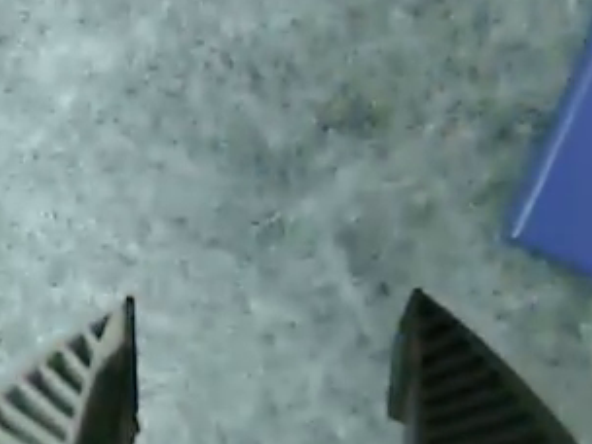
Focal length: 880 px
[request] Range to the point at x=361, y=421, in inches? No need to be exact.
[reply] Close to 7 in.
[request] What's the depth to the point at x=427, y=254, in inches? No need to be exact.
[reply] Maybe 6 in.
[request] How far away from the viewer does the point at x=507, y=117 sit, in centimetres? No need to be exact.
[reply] 16 cm, roughly.
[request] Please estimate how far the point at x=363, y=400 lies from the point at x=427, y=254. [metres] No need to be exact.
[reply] The distance is about 0.03 m.
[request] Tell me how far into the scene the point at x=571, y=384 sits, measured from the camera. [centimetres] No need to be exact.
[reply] Depth: 17 cm.
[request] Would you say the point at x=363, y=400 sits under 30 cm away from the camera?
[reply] yes
